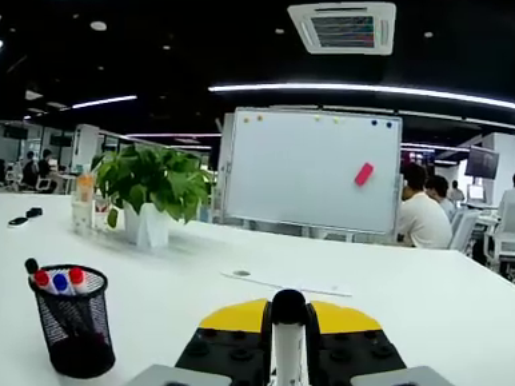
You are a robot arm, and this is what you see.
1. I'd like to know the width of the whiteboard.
approx. 58.1 cm
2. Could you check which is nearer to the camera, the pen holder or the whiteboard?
the pen holder
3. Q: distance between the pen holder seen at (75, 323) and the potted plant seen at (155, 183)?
approx. 55.0 cm
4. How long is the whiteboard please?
approx. 88.8 cm
